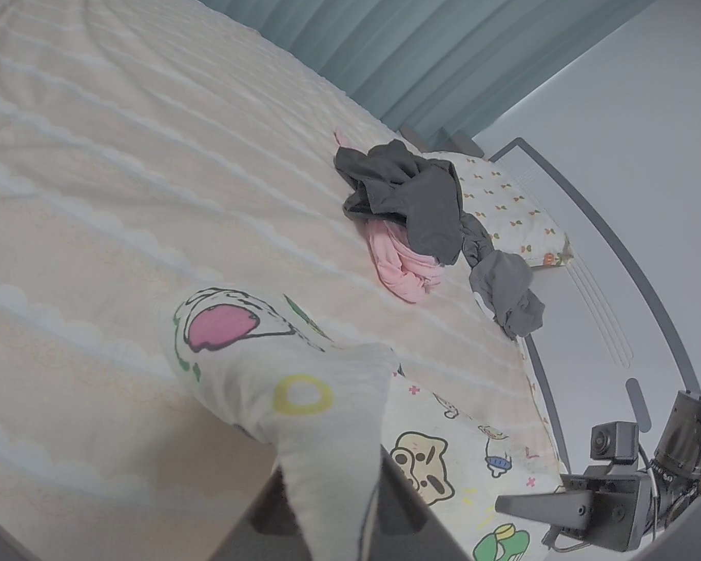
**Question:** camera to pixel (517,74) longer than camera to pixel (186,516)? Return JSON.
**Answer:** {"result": true}

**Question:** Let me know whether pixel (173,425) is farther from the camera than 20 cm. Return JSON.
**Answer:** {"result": false}

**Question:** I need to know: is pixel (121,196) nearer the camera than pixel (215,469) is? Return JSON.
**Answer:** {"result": false}

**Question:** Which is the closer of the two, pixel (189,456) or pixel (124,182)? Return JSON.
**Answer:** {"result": "pixel (189,456)"}

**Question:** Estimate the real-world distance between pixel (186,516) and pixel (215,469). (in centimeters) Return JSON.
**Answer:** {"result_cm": 3.3}

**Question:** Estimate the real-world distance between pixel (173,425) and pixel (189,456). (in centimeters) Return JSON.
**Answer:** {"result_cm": 2.0}

